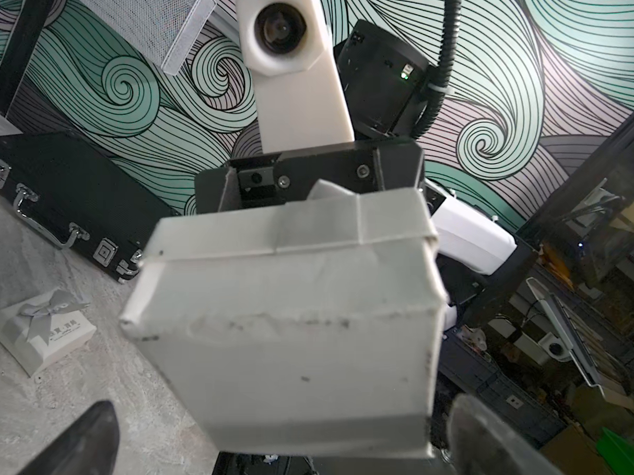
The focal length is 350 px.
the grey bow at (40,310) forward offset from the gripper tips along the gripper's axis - 247 mm
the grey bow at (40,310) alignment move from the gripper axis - Left by 276 mm; down by 187 mm
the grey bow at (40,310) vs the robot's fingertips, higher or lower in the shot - Higher
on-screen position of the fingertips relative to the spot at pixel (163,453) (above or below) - Above
